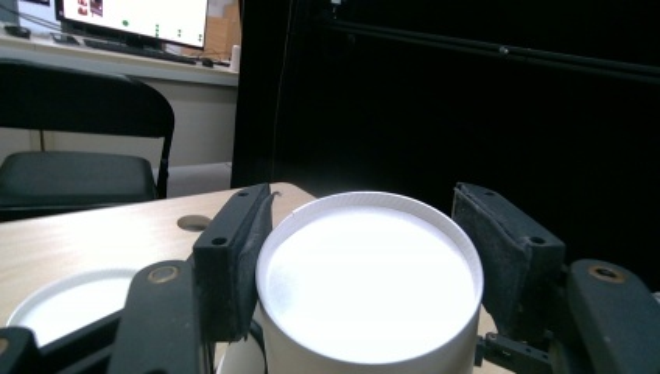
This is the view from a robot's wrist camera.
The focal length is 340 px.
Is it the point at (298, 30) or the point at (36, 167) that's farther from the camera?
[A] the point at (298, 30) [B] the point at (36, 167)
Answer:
A
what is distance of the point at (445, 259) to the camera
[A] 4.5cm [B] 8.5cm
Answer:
B
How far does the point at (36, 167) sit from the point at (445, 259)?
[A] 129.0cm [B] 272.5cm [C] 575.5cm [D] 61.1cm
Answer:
A
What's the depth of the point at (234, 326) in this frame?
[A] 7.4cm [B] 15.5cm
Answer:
A
